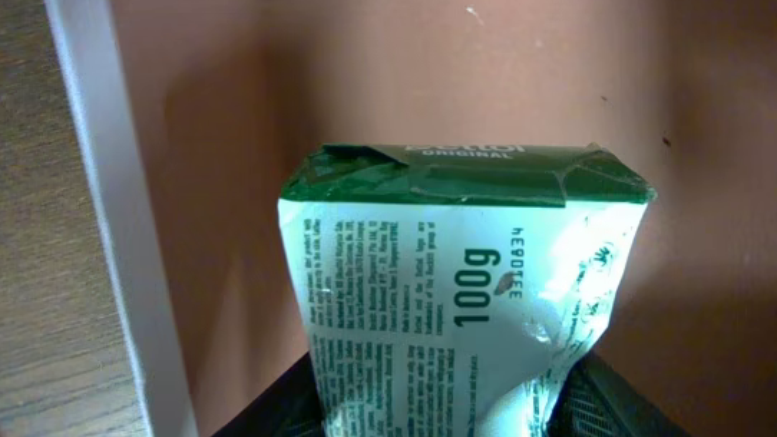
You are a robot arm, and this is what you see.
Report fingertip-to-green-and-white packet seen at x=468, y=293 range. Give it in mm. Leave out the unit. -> 33
